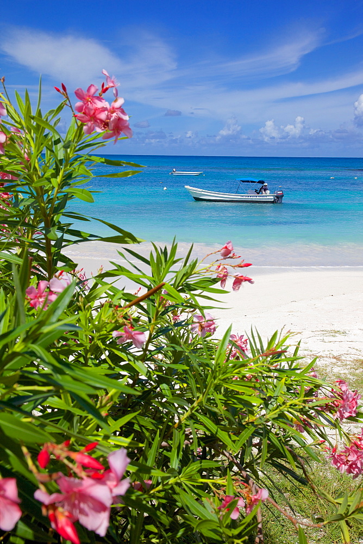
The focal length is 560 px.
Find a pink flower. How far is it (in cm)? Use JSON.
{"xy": [82, 501], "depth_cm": 48.2}
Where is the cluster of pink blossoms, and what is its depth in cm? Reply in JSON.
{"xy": [101, 110], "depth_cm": 77.4}
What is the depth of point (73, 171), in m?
0.829
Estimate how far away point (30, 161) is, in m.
0.816
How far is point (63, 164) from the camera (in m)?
0.839
